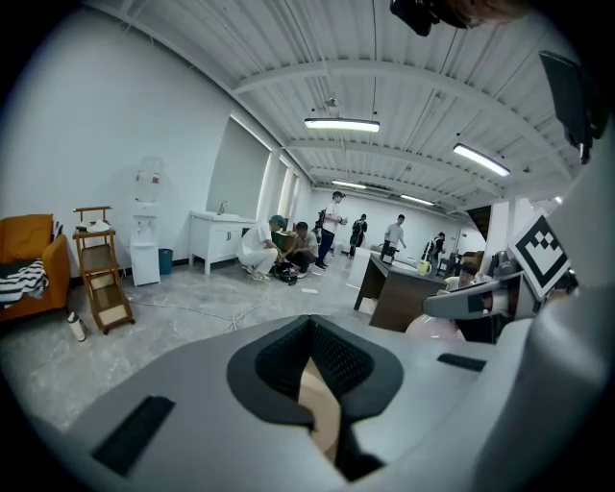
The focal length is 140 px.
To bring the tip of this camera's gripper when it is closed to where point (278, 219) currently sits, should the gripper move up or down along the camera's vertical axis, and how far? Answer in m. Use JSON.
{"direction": "up", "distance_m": 0.434}

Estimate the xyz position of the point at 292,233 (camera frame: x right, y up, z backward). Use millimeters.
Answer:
(-379, 323, -3925)

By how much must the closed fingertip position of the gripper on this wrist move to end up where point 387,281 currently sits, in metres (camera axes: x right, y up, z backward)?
(0.522, -0.177, -0.752)

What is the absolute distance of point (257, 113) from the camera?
1909 millimetres

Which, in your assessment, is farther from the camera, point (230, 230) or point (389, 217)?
point (389, 217)

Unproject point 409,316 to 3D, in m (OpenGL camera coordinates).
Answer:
(0.718, -0.493, -0.825)

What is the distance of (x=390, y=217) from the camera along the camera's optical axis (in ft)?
14.111

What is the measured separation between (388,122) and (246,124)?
2428 mm

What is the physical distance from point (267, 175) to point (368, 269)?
2953 mm

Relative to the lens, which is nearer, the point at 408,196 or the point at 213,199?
the point at 213,199

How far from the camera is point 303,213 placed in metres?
5.018

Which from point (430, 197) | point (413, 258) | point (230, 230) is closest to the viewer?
point (230, 230)

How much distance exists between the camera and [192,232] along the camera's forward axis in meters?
1.696

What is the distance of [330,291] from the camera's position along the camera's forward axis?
6.798ft

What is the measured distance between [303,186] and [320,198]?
707mm

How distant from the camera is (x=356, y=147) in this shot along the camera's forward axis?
101.21 inches

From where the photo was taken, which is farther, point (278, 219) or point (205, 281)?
point (278, 219)

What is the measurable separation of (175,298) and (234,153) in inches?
93.36

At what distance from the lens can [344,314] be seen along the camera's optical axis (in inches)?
59.70

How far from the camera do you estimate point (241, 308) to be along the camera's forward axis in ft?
4.060

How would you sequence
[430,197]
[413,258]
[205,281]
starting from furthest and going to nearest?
[413,258], [430,197], [205,281]

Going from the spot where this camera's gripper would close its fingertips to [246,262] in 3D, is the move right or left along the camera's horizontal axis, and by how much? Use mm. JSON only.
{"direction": "left", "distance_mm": 803}

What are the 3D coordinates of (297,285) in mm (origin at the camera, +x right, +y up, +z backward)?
(-130, -576, -2034)

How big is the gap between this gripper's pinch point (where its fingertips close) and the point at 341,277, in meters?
2.869

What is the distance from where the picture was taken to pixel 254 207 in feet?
10.022

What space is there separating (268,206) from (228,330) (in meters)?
2.963

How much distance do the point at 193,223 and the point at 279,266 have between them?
1.388 meters
